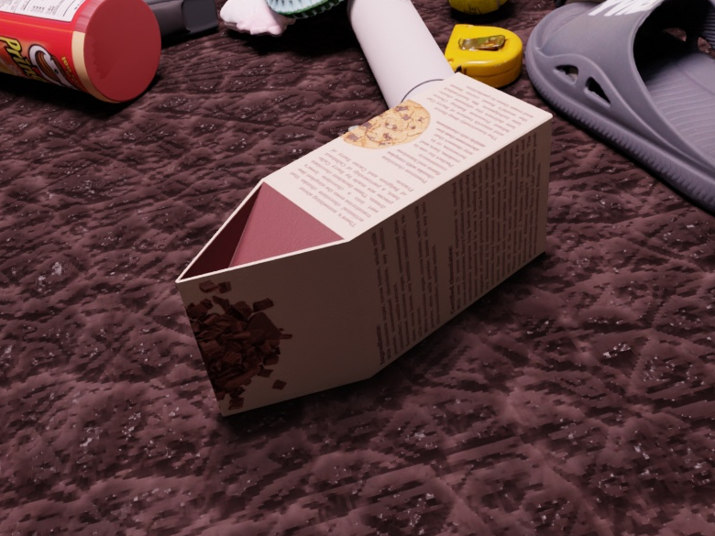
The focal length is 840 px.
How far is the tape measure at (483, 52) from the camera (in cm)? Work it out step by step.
Edge pixels: (444, 56), (523, 56)
Actual size ~ 6.1 cm
Size in the image = 523 - 444 = 79 px
Distance = focal length * actual size / size in the image = 840 * 6.1 / 79 = 64.9 cm
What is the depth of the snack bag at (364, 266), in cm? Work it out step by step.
Edge pixels: (195, 341), (551, 143)
Actual size ~ 21.4 cm
Size in the image = sqrt((551 - 195)**2 + (341 - 143)**2) = 407 px
Distance = focal length * actual size / size in the image = 840 * 21.4 / 407 = 44.2 cm
